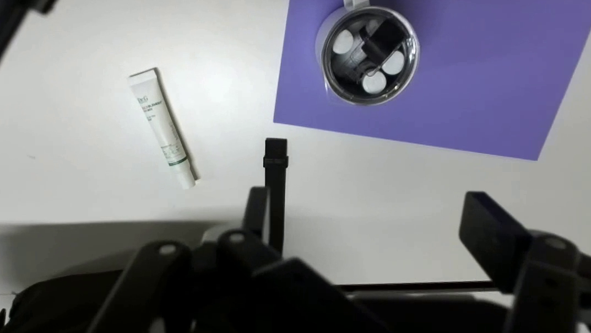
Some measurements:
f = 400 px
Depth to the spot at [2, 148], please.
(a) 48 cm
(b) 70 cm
(a) 48 cm
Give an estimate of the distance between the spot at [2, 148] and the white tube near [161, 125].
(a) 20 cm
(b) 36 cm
(a) 20 cm
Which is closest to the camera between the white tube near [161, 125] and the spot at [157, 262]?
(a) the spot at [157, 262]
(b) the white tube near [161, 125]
(a) the spot at [157, 262]
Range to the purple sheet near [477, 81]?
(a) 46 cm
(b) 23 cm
(a) 46 cm
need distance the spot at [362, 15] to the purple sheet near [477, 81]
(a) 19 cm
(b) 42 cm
(a) 19 cm
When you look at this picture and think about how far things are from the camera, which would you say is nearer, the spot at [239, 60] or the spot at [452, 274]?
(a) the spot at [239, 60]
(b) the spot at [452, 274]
(a) the spot at [239, 60]
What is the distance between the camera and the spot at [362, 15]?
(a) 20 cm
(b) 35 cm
(b) 35 cm
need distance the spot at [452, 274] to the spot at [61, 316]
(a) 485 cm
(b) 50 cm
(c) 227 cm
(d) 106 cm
(b) 50 cm
